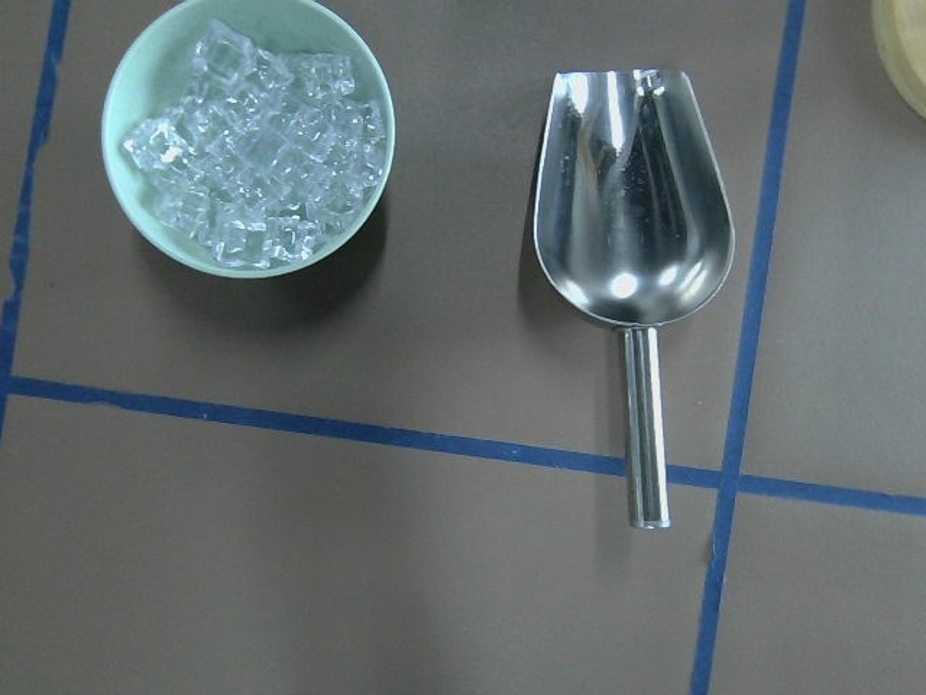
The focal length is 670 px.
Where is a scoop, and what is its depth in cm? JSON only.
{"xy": [631, 210], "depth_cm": 34.6}
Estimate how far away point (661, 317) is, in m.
0.32
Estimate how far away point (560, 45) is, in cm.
37.0
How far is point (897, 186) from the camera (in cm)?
37.3
